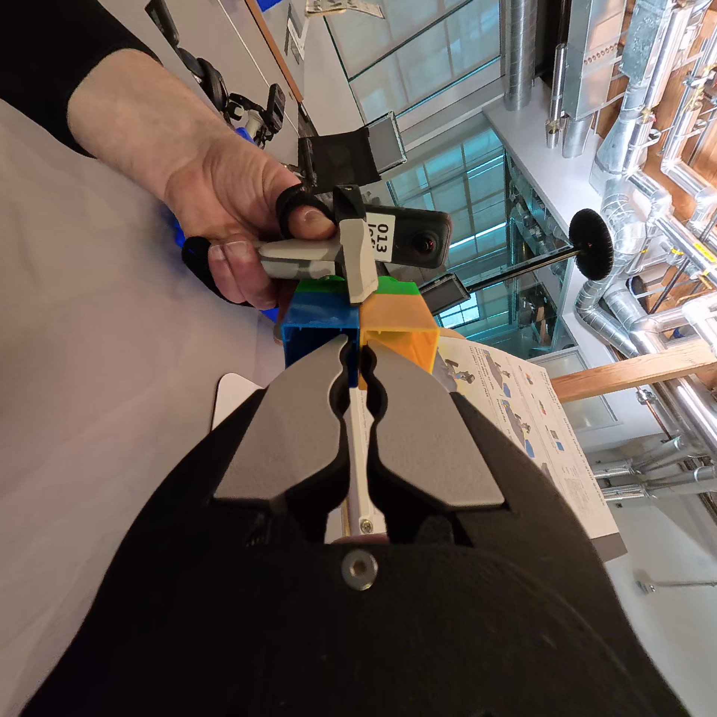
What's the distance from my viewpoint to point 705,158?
Maybe 260.2 centimetres.
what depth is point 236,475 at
The depth is 6.9 centimetres.
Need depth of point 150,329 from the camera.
About 33.1 centimetres.
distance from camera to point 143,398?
30.1 centimetres from the camera.
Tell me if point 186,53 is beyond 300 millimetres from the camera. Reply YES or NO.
YES
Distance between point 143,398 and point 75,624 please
Around 17.3 centimetres, point to point.
